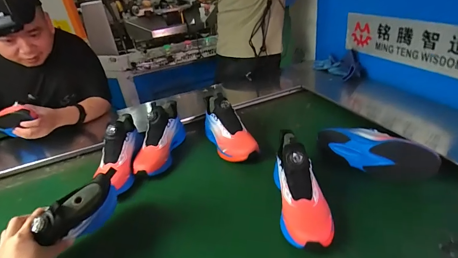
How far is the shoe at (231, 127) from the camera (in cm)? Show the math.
Edge pixels: (206, 97), (247, 158)
Real span across the view ≈ 21.8 cm
Span in the image = √((247 - 206)² + (158 - 97)²) = 73 px
Focal length ≈ 280 px
Depth = focal length · real span / span in the image = 280 · 21.8 / 73 = 83.6 cm
